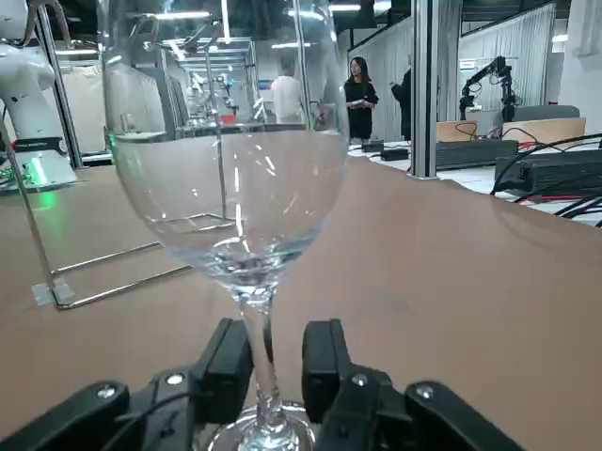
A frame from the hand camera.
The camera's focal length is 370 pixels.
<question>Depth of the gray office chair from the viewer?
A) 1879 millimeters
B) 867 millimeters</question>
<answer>A) 1879 millimeters</answer>
